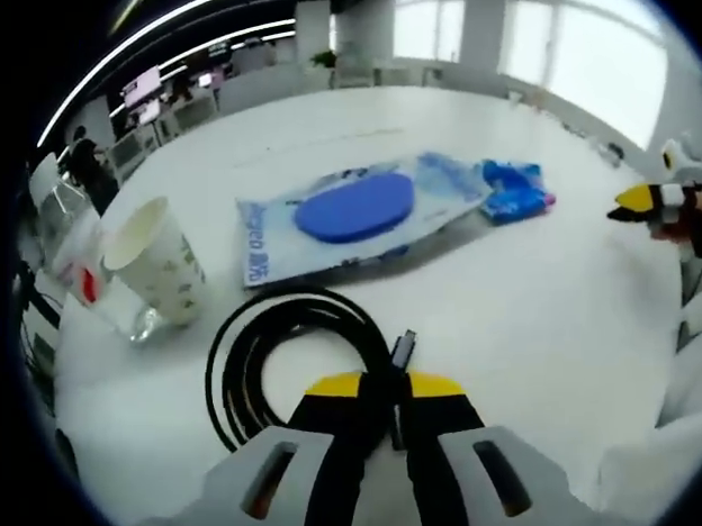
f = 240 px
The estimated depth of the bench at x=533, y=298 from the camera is fifteen centimetres.
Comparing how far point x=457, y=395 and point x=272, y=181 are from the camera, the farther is point x=272, y=181.
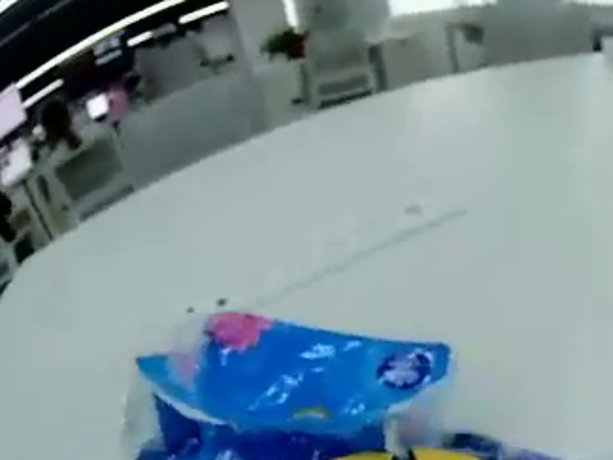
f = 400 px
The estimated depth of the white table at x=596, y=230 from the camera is twenty-seven centimetres.
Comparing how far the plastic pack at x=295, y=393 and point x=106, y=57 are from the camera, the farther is point x=106, y=57.
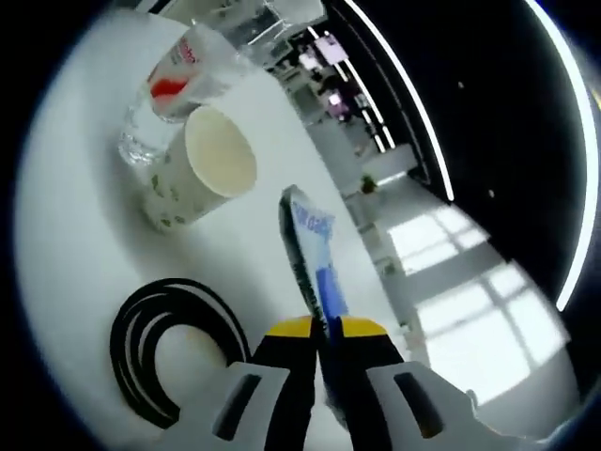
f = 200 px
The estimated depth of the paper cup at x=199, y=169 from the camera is nine centimetres.
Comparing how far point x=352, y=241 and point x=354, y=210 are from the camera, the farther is point x=354, y=210.
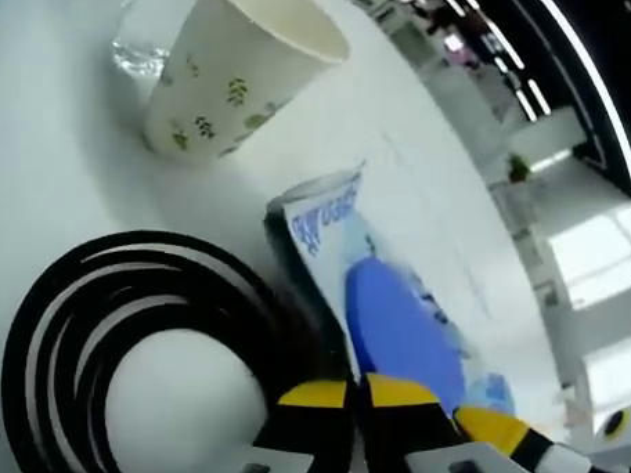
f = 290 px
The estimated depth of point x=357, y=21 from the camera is fifty-nine centimetres.
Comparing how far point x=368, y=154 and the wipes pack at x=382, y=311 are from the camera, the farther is point x=368, y=154.
